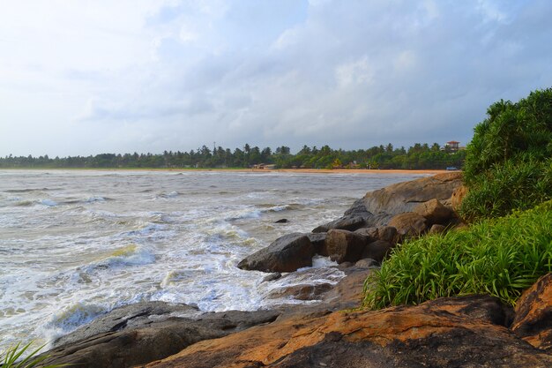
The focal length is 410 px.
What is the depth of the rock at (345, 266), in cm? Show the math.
Opposite edges: (337, 266), (353, 266)
True span ≈ 35.4 cm
Apparent span = 353 − 337 = 16 px
Distance = focal length × true span ÷ apparent span = 410 × 35.4 ÷ 16 = 907.1 cm
